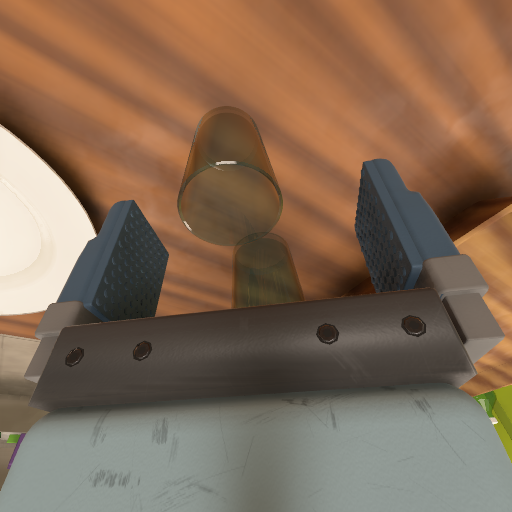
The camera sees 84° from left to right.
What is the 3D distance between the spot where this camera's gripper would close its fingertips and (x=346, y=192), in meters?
0.173

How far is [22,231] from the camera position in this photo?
26.5cm

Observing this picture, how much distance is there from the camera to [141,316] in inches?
4.55

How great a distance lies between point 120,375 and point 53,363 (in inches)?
0.77

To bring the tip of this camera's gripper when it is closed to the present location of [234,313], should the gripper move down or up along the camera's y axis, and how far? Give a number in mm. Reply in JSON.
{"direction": "down", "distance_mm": 33}

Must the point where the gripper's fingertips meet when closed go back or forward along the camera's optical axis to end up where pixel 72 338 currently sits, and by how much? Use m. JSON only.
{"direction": "back", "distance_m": 0.057}

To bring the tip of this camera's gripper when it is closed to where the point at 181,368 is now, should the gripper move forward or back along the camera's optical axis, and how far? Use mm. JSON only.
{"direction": "back", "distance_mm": 67}

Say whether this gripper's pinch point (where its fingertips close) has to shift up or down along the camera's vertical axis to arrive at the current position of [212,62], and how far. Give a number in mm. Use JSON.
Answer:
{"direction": "up", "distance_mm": 108}

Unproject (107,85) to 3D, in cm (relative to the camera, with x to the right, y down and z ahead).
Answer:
(-10.0, -11.4, 19.0)

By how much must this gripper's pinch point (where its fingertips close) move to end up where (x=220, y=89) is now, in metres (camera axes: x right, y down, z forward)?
(-0.022, -0.097, 0.068)

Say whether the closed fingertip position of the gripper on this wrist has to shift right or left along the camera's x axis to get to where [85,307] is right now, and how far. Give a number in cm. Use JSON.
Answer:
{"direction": "left", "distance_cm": 5.2}

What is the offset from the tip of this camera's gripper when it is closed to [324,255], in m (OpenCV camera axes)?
(0.084, 0.018, 0.206)

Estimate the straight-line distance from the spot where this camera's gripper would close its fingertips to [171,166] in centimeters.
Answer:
13.8

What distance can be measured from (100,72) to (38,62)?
3.6 cm

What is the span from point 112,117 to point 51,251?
0.503 ft

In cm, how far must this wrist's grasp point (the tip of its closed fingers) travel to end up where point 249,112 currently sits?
11.9

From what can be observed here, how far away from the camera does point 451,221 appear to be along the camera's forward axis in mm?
298

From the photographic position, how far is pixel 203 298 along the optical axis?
378 mm

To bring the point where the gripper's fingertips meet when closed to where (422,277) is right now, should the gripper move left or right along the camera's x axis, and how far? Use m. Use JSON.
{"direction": "right", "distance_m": 0.048}

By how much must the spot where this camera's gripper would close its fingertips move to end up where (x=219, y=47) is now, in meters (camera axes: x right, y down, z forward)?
(-0.021, -0.114, 0.050)
